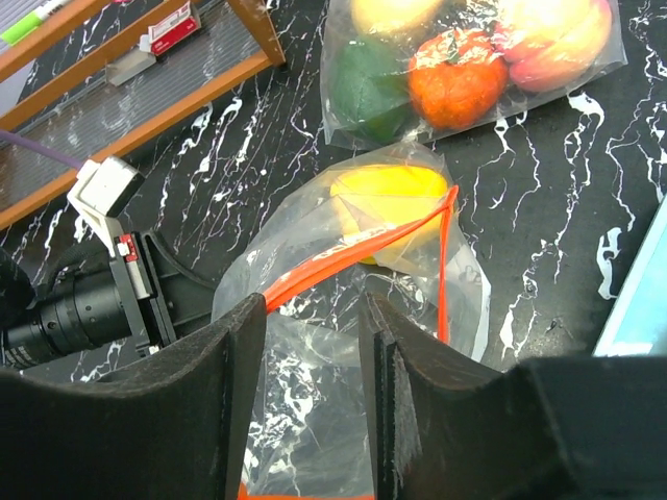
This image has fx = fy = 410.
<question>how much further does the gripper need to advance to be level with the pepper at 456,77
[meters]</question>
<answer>0.217 meters in the pointing direction.</answer>
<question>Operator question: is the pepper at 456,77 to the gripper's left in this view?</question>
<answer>no</answer>
